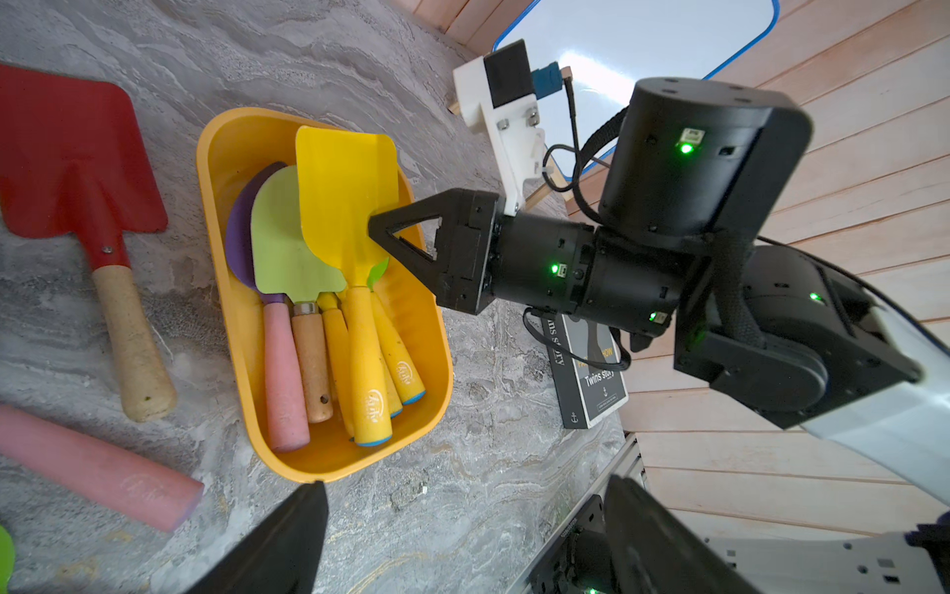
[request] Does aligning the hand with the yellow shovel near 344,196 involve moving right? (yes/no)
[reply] No
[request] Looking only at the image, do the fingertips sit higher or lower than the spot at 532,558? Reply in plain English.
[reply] The fingertips are higher in the image.
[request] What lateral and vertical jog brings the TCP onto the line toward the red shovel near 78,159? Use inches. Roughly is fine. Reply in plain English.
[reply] 9 inches to the left and 3 inches up to line up with the red shovel near 78,159.
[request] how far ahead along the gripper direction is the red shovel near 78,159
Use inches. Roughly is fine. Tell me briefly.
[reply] About 6 inches, forward only.
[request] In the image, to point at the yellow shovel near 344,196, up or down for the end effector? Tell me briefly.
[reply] Up.
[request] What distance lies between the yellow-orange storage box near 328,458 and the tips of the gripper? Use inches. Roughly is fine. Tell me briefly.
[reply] The gap is 7 inches.
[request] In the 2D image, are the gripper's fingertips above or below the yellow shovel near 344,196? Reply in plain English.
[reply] In the 2D image, the gripper's fingertips are below the yellow shovel near 344,196.
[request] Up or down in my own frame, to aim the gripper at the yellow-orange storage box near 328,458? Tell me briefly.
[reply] It's down.
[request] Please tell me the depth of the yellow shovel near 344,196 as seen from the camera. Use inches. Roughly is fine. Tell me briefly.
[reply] 9 inches from the camera.
